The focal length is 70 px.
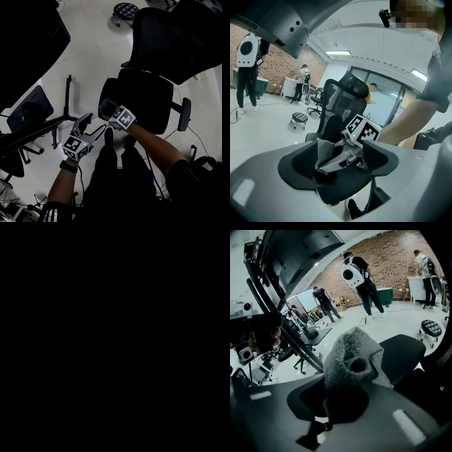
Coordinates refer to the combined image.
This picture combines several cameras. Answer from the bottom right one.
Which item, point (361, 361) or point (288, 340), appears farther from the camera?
point (288, 340)

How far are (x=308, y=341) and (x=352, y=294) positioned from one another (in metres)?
3.300

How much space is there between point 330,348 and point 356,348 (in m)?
1.386

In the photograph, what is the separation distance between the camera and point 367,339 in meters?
0.077

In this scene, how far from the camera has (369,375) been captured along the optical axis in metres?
0.072

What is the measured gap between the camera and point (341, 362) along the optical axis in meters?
0.068

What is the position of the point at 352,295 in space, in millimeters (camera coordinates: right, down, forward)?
(594, -2210, 2824)

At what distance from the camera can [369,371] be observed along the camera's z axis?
0.238 feet

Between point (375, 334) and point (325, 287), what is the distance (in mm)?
3707

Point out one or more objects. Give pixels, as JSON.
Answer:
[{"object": "cloth", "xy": [352, 356]}]

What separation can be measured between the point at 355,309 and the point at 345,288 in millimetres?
1189

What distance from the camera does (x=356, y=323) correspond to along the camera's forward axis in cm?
182.6

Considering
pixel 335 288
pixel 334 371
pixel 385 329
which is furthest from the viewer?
pixel 335 288

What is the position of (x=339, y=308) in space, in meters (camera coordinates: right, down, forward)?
(-0.048, -1.727, 3.298)

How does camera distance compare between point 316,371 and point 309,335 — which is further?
point 316,371

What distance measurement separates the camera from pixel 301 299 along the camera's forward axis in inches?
84.17

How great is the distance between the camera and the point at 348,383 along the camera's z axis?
6.7 cm

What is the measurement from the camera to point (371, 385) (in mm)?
71
